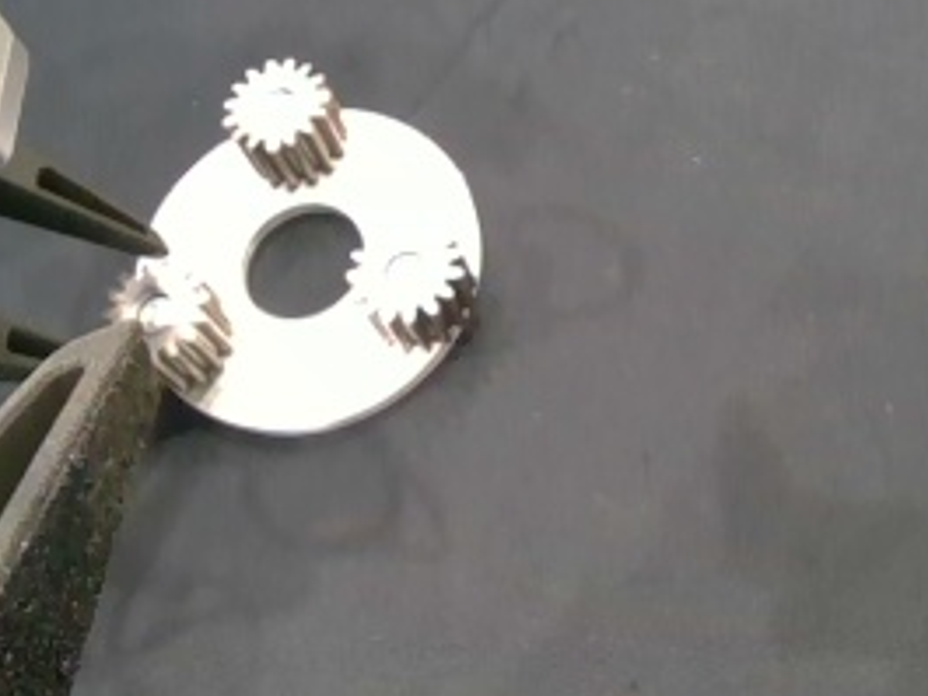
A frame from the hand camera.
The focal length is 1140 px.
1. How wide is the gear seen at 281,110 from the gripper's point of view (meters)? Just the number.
0.039
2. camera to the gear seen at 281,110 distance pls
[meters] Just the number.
0.427
